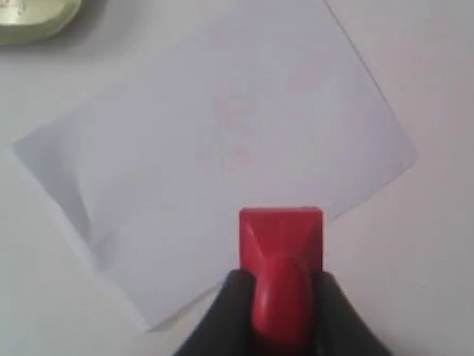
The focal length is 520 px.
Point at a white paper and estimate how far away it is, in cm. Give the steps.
Pixel: (219, 146)
Edges: (77, 242), (361, 64)
Span in pixels = √((361 − 77)² + (242 − 64)²) = 335 px
Physical span ≈ 15.5 cm
Distance = focal length × physical span / span in pixels = 520 × 15.5 / 335 = 24.1 cm
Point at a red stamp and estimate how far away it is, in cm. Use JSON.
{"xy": [281, 242], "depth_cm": 11.3}
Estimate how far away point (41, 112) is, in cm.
23.6
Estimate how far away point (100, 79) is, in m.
0.238
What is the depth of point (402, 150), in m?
0.248
